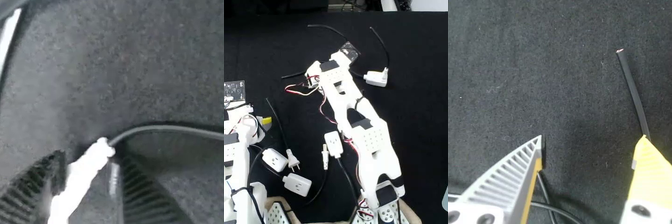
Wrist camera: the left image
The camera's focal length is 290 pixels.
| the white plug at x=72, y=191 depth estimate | 5 inches. |
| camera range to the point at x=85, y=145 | 5 inches. |
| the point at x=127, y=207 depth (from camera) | 4 inches. |
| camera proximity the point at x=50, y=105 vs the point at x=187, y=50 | The point at x=187, y=50. |
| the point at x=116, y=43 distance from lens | 4 inches. |
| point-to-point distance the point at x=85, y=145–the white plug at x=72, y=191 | 1 inch. |
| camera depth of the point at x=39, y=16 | 4 inches. |
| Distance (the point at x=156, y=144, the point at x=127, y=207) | 1 inch. |
